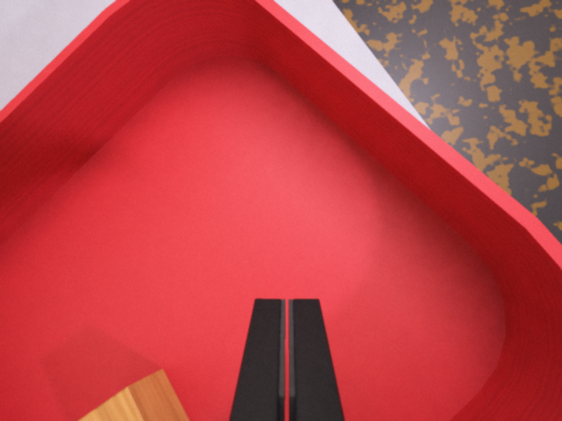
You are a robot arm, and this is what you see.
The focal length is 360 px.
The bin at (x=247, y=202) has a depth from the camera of 209 mm.
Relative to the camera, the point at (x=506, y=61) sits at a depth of 200 mm.
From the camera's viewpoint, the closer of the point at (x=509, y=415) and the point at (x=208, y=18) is the point at (x=509, y=415).
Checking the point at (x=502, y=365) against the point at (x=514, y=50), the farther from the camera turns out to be the point at (x=514, y=50).
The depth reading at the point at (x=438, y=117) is 201 mm.
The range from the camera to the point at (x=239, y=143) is 216 mm.
